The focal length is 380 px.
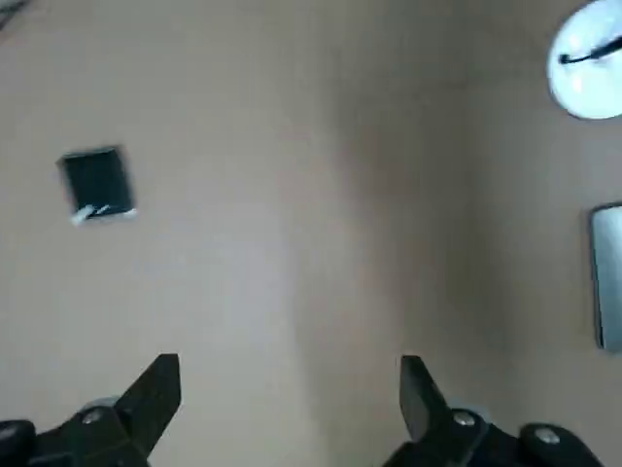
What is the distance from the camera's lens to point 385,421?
55.3 centimetres

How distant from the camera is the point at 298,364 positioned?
1.757 feet

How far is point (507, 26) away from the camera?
461 millimetres

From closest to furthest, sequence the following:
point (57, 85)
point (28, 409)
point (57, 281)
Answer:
point (57, 85), point (57, 281), point (28, 409)

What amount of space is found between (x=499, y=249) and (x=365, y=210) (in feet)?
0.627

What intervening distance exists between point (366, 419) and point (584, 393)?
0.324m

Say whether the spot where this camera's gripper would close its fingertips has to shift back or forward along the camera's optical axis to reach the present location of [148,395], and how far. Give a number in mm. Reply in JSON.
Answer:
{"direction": "back", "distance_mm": 41}

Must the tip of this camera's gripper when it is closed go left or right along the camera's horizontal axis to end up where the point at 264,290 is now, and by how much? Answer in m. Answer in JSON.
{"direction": "left", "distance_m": 0.057}

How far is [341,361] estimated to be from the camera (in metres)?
0.536

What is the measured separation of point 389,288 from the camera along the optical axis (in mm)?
517

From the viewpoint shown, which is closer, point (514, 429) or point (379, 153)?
point (379, 153)

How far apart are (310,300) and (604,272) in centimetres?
40.7

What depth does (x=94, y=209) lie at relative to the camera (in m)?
0.489

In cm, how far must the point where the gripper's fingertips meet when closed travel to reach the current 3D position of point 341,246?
35.6

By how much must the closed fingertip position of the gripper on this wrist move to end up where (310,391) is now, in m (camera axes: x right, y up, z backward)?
(0.005, -0.170, -0.388)

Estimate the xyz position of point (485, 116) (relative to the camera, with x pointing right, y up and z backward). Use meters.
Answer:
(0.220, 0.156, -0.478)

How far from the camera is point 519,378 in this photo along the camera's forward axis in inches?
21.56

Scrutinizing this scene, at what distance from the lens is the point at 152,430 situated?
4.64 inches

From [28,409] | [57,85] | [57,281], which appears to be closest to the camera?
[57,85]

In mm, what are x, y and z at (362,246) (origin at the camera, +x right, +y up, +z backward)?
(66, -10, -506)

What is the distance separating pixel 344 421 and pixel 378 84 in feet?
1.548

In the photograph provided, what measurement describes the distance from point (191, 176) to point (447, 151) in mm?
332

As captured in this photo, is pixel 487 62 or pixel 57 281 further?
pixel 57 281

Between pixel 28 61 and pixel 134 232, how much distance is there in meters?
0.238

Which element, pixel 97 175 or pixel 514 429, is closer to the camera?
pixel 97 175

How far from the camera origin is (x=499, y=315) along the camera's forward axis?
52.9 centimetres

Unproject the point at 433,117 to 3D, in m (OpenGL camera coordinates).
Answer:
(0.155, 0.155, -0.479)
